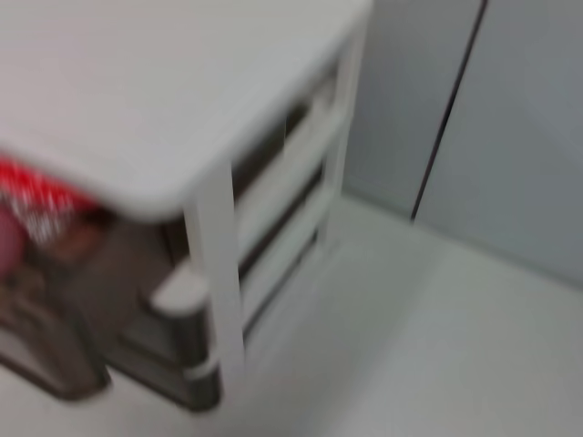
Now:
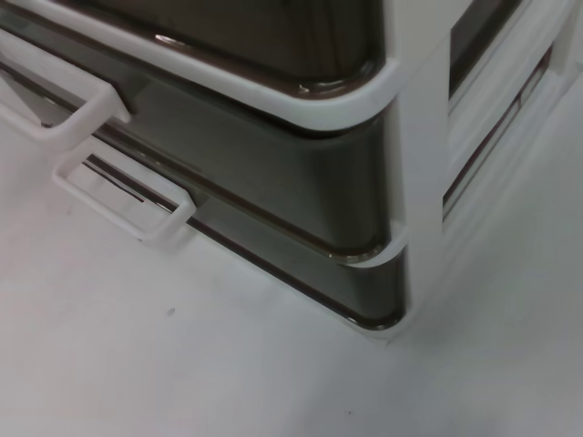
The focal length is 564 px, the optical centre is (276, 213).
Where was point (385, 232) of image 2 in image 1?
[205, 352]
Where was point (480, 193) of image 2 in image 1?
[272, 319]
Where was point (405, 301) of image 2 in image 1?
[220, 395]
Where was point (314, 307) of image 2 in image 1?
[158, 401]
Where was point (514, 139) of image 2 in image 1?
[294, 284]
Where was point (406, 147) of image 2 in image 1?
[217, 308]
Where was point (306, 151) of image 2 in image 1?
[164, 313]
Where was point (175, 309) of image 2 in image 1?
[51, 406]
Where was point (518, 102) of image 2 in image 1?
[297, 261]
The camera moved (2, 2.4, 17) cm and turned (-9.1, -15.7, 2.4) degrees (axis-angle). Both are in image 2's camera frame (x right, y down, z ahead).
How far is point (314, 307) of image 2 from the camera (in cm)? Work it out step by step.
Match in image 1: (158, 401)
Lens distortion: small
With the camera's turn undone = (158, 401) rotated by (9.1, 15.7, -2.4) degrees = (322, 304)
Shift in x = 322 - 314 = 8 px, too small to triangulate
Depth by eye ≈ 33.7 cm
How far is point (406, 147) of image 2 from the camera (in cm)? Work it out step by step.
Match in image 1: (217, 308)
Lens distortion: small
With the camera's turn undone = (217, 308) rotated by (9.1, 15.7, -2.4) degrees = (375, 217)
Shift in y = 217 - 147 = 70 px
Pixels from centre = 217 - 213 = 4 px
Depth = (focal length * move down - pixels from centre * move ahead) / shift = (564 * 2.4 - 4 * 17) / 70 = (1353.6 - 68) / 70 = 1285.6 / 70 = 18.4 cm
